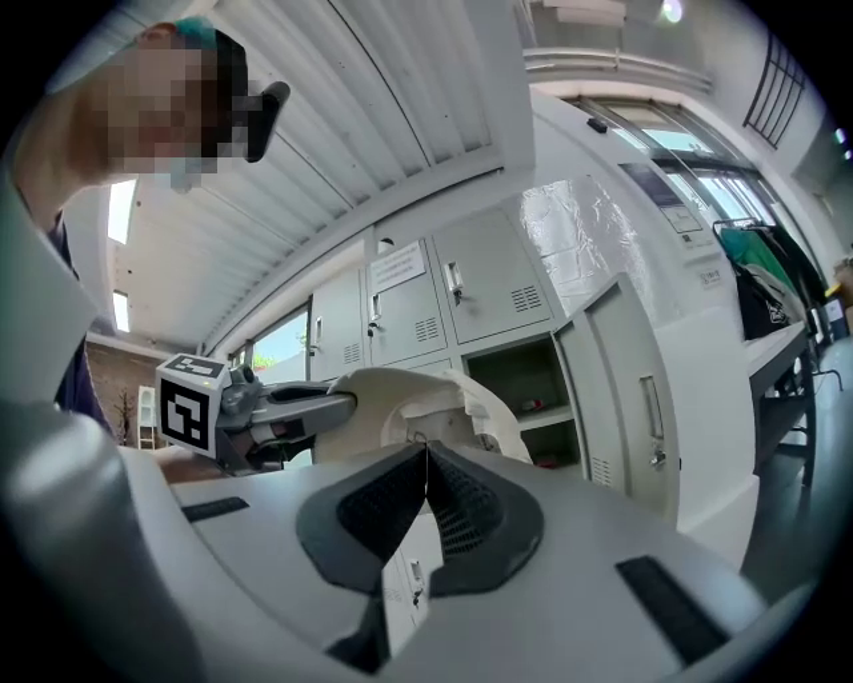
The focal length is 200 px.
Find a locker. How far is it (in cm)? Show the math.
Position in the image: (493, 290)
Endpoints: (443, 287), (529, 262)
Size in the image = sqrt((529 - 443)^2 + (287 - 262)^2) = 90 px
Physical size ≈ 26.3 cm
Distance = focal length * physical size / size in the image = 200 * 26.3 / 90 = 58.4 cm
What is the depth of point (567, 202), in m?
0.584
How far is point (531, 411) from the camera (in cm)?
63.5
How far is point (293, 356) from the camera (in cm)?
206.7
